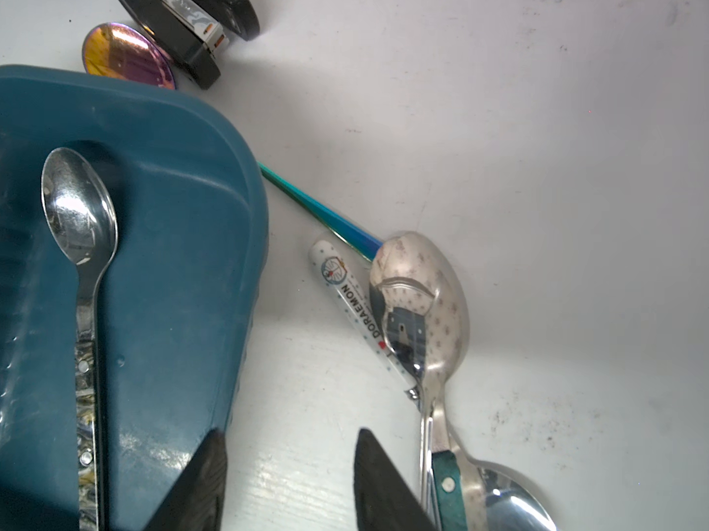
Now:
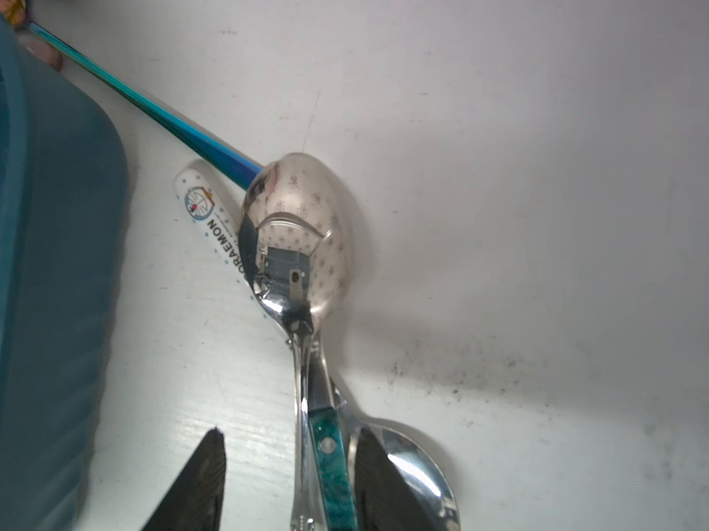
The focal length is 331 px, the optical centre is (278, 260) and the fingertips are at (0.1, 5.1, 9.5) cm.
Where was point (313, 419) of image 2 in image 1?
[436, 461]
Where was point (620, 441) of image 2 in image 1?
[689, 483]
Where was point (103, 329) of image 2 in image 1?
[239, 373]
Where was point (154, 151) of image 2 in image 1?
[285, 222]
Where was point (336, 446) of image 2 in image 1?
[455, 485]
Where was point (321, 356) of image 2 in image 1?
[439, 405]
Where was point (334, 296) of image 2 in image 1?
[452, 355]
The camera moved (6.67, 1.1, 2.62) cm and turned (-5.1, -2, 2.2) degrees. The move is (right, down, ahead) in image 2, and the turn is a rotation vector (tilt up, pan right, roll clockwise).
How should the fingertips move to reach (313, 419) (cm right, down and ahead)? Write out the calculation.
Match in image 1: (436, 461)
Lens distortion: small
Without the rotation = (436, 461) rotated by (5.1, 2, -2.2) degrees = (449, 420)
Shift in x = 449 - 313 = 136 px
Pixels from centre = 449 - 278 = 171 px
Depth = (focal length * move right - pixels from centre * move ahead) / shift = (331 * 6.67 - 171 * 2.62) / 136 = (2207.77 - 448.02) / 136 = 1759.75 / 136 = 12.9 cm
Right of the camera ≈ 1.4 cm
Down from the camera ≈ 5.8 cm
Offset = (right, down, depth) - fingertips = (1.4, 5.8, 12.9) - (0.1, 5.1, 9.5) = (1.3, 0.7, 3.4) cm
Between the fingers? no
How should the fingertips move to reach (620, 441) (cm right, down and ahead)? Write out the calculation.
Match in image 1: (689, 483)
Lens distortion: small
Without the rotation = (689, 483) rotated by (5.1, 2, -2.2) degrees = (704, 436)
Shift in x = 704 - 620 = 84 px
Pixels from centre = 704 - 278 = 426 px
Depth = (focal length * move right - pixels from centre * move ahead) / shift = (331 * 6.67 - 426 * 2.62) / 84 = (2207.77 - 1116.12) / 84 = 1091.65 / 84 = 13.0 cm
Right of the camera ≈ 13.5 cm
Down from the camera ≈ 6.6 cm
Offset = (right, down, depth) - fingertips = (13.5, 6.6, 13.0) - (0.1, 5.1, 9.5) = (13.4, 1.5, 3.5) cm
Between the fingers? no
